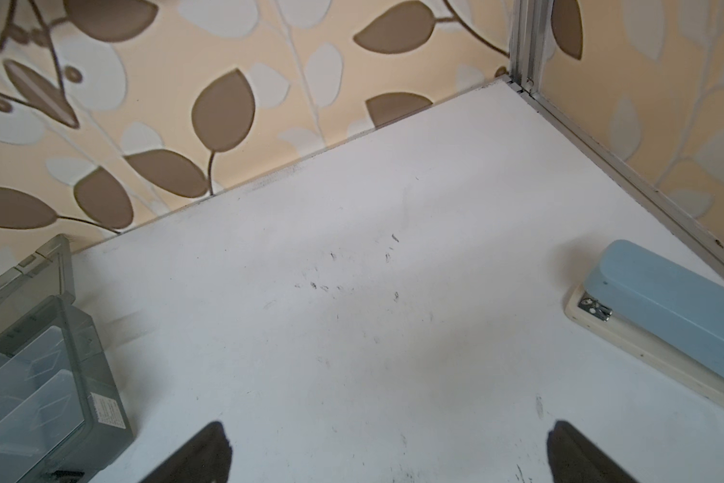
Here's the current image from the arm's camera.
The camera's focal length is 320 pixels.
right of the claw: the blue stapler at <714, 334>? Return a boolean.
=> true
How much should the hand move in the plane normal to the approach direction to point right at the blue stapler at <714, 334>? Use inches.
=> right 7.3 inches and down 1.2 inches
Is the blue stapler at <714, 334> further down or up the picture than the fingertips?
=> up
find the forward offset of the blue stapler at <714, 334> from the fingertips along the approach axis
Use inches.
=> about 3.3 inches
